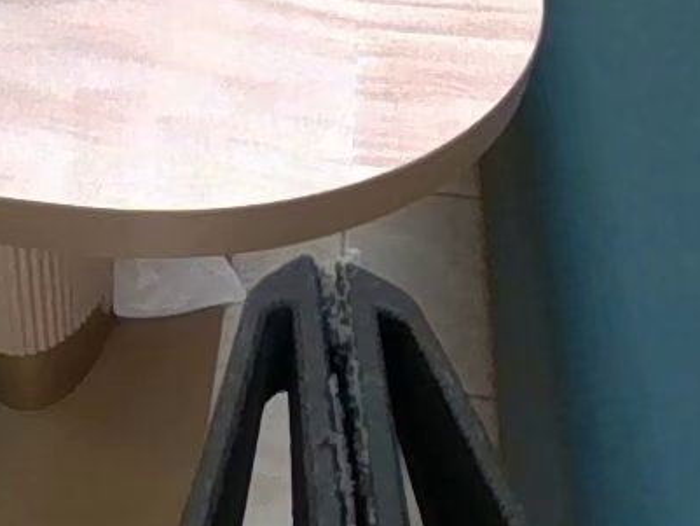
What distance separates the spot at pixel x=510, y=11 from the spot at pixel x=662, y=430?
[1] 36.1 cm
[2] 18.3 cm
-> 1
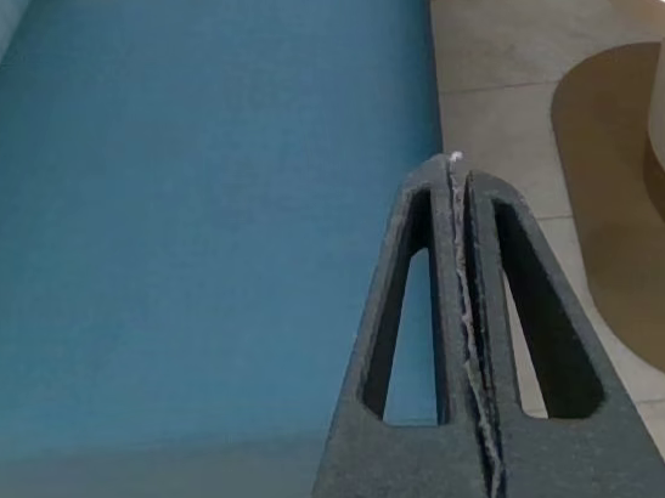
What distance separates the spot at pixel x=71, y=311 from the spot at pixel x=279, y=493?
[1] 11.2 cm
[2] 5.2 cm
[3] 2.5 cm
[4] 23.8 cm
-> 4
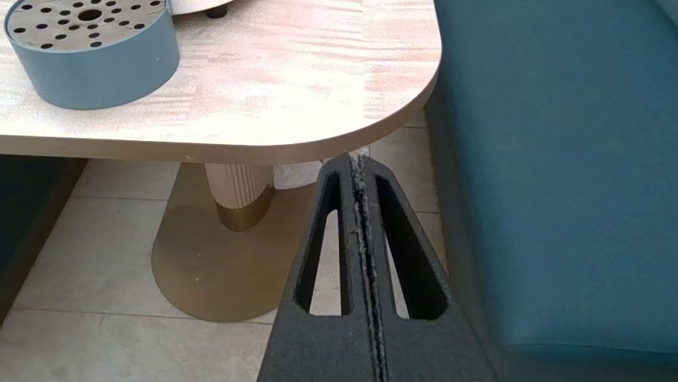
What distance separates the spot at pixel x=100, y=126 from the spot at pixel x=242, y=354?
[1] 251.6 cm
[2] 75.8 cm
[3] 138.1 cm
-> 2
